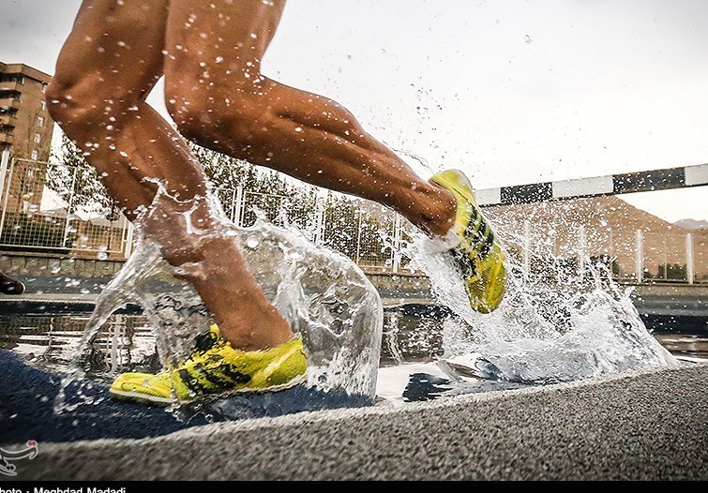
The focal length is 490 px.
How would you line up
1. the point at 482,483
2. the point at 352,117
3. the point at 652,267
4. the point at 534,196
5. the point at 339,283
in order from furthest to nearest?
the point at 652,267
the point at 534,196
the point at 339,283
the point at 352,117
the point at 482,483

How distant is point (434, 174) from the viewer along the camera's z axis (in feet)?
5.12

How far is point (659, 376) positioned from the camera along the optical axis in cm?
120

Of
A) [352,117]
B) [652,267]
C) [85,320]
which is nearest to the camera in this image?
[352,117]

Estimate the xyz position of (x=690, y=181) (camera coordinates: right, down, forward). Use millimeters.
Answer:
(2998, -580, 4301)

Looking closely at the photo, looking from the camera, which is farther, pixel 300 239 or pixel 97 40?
pixel 300 239

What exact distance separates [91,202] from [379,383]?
5.52 meters

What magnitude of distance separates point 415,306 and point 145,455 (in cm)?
439

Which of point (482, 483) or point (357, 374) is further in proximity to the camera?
point (357, 374)

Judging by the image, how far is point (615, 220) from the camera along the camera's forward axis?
6333 mm

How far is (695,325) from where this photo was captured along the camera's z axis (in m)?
3.65

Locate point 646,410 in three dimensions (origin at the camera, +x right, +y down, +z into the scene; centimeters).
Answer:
(52, 29, 86)

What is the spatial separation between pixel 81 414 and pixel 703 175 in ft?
16.2

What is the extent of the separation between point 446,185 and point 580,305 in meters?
0.97

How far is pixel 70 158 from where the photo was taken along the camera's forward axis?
657 cm

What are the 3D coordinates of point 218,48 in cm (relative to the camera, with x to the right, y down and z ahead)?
(-28, -40, 99)

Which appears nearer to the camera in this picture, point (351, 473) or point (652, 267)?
point (351, 473)

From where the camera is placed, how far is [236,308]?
110cm

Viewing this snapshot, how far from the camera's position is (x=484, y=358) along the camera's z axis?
1.71m

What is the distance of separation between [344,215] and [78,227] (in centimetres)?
330

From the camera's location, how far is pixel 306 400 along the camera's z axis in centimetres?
110

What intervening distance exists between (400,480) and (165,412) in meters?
0.68

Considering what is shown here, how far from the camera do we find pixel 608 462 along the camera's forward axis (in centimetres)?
60
